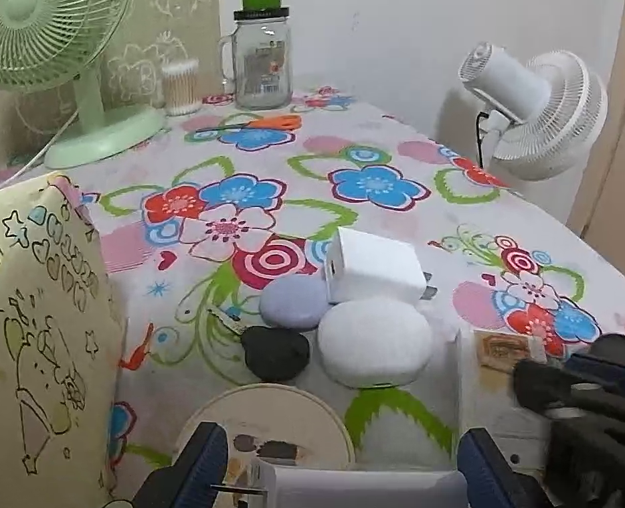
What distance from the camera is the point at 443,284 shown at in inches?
9.38

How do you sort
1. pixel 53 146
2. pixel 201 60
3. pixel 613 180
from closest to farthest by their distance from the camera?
pixel 53 146 → pixel 201 60 → pixel 613 180

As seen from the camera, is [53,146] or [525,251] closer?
[525,251]

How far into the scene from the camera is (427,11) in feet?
2.19

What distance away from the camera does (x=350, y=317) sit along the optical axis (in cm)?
19.2

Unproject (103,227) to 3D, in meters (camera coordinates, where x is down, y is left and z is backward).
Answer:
(-0.027, 0.169, -0.305)

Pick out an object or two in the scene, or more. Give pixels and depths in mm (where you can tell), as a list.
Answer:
- lavender stone [291, 302]: 211 mm
- green desk fan [41, 1]
- black stone [276, 353]: 192 mm
- glass jar [261, 55]
- round cream tin [267, 424]: 158 mm

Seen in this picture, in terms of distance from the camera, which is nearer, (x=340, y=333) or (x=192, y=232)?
(x=340, y=333)

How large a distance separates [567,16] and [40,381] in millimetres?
1152

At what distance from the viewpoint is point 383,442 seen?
15.7 centimetres

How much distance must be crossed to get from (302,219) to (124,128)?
0.31m

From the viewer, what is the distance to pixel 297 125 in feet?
1.53

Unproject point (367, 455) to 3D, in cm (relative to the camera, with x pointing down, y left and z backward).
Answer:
(8.2, -2.2, -15.3)

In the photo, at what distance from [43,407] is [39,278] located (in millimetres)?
44

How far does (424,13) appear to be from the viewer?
2.198 feet

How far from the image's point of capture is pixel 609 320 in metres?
0.21

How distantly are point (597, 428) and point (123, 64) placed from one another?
673 mm

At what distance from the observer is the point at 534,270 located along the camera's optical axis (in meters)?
0.25
